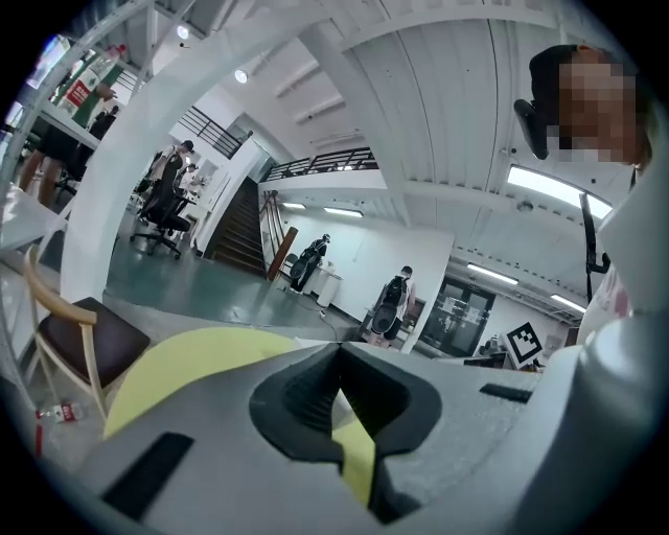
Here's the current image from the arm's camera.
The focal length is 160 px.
Does pixel (330, 184) appear closer to the camera than pixel (462, 169) in this picture?
=> no
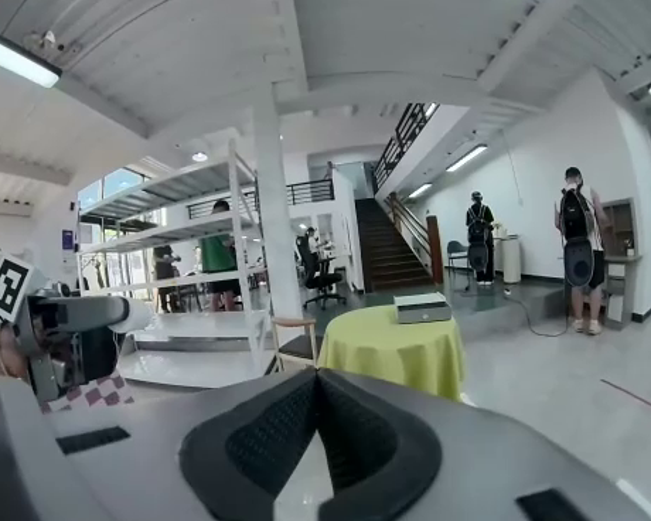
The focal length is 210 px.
Does pixel (296, 81) appear closer to the camera than the flat grey box at (422, 306) in this picture?
=> no
